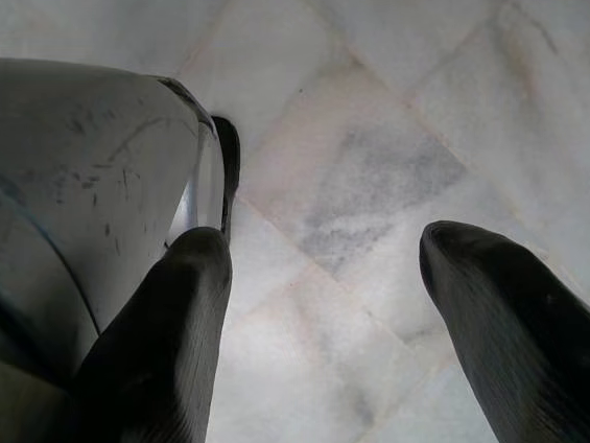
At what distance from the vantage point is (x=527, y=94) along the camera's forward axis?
0.60 m

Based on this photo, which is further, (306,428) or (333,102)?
(306,428)

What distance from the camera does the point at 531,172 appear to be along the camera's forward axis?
2.055 ft

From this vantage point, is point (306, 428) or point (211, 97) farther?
point (306, 428)

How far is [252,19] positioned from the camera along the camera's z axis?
558mm

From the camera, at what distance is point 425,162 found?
0.61 m

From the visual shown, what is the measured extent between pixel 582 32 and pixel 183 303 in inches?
28.82

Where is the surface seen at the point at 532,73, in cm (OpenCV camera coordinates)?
(33.8, -21.1, 60.0)

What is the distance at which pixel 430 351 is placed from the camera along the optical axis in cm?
66.4

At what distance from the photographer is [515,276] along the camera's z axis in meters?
0.07

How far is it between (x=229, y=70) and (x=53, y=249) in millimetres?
535

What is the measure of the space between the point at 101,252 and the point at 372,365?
0.63 m

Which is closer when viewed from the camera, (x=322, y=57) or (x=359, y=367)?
(x=322, y=57)

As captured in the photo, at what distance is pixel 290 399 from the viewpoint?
2.175ft

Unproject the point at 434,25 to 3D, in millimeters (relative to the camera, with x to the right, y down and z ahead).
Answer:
(193, -271, 577)

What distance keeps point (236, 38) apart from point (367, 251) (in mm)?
354

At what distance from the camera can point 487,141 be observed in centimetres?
61.3

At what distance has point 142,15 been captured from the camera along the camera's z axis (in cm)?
54.8

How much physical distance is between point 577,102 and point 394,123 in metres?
0.27

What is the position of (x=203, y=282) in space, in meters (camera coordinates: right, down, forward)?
(-0.016, 0.011, 0.074)

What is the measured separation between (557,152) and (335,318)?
409 millimetres
